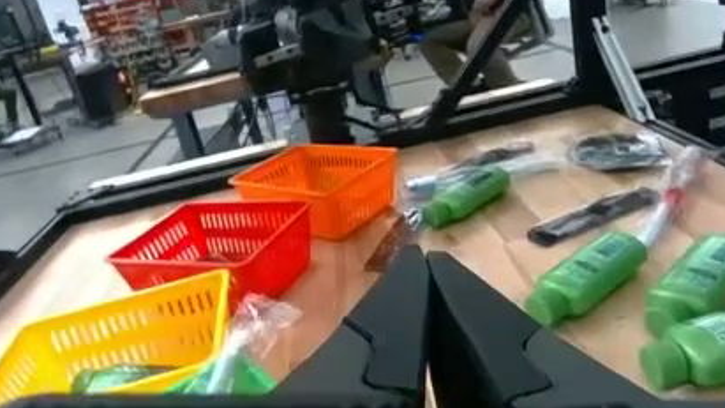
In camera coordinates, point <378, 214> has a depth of 623 mm.
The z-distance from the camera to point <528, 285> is 442 mm.
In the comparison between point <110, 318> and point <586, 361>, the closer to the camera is point <586, 361>.
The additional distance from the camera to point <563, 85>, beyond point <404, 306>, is 757 mm.
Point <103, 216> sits 833 mm from the camera.
